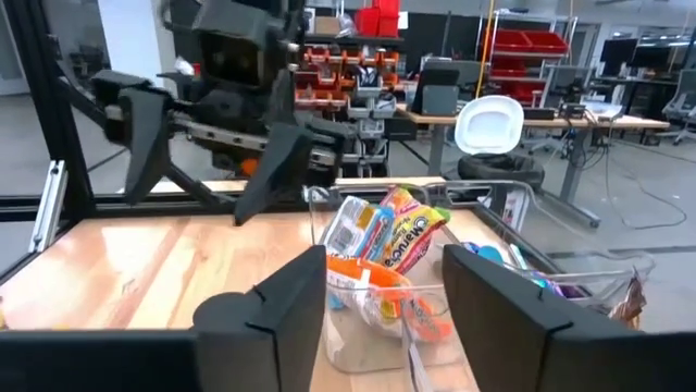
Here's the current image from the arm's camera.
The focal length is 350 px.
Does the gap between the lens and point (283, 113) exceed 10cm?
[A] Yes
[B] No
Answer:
A
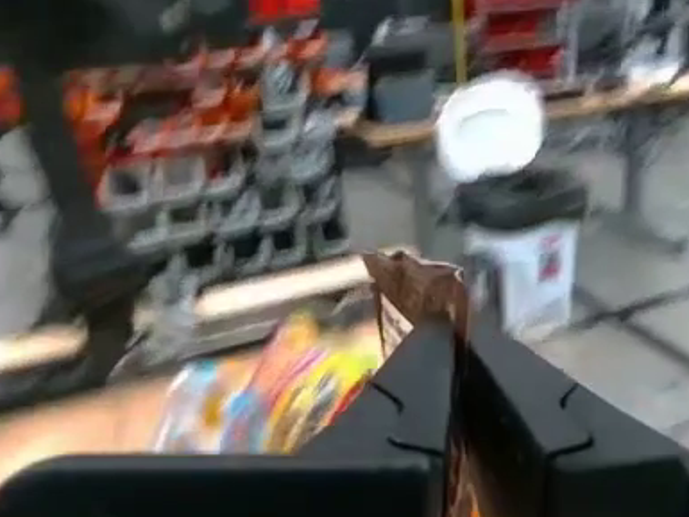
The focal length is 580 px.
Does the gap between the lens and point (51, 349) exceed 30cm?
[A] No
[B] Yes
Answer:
B
